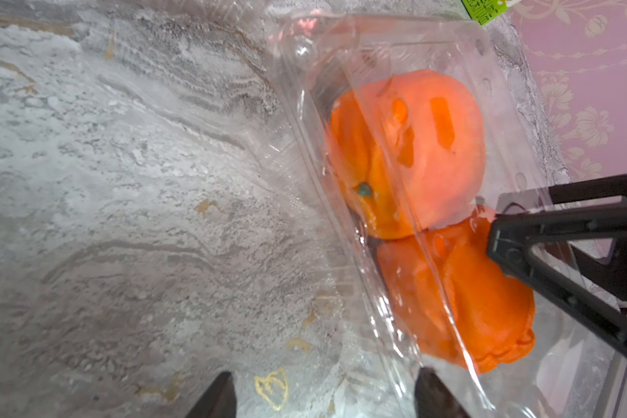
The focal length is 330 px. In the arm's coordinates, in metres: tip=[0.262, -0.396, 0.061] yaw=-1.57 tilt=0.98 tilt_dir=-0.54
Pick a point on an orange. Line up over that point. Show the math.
Orange: pixel (409, 118)
Spot straight below the gripper: (254, 365)
Offset right in the image ≈ 0.036 m
Offset up in the image ≈ 0.092 m
Image right, in the arm's axes = (cos(yaw), sin(yaw)) = (cos(-1.57), sin(-1.57)) = (0.001, -1.000)
Image up, in the arm's axes = (-sin(yaw), cos(yaw)) = (1.000, 0.001)
Move = offset right × image right + offset up × image up = 0.036 × (0.001, -1.000) + 0.092 × (1.000, 0.001) = (0.092, -0.036) m
Goal = tip + move = (0.262, -0.396) + (0.092, -0.036) = (0.354, -0.432) m
Distance to move = √(0.092² + (-0.036)²) = 0.099 m
Lined up already (within 0.02 m)? 0.099 ≥ 0.02, so no
